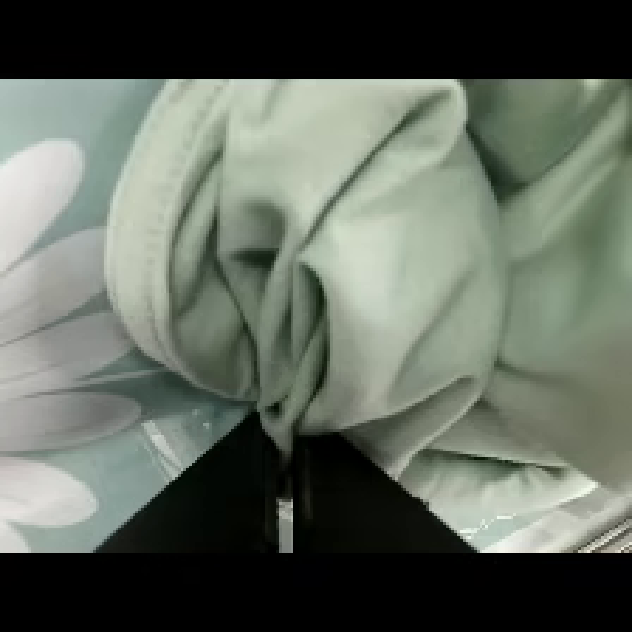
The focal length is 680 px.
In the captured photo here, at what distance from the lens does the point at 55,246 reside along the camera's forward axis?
0.382 ft

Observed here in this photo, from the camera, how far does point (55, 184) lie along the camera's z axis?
0.111 meters

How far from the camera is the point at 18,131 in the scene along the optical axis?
4.09 inches

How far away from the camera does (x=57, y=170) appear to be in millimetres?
110

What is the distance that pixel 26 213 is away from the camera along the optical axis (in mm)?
111
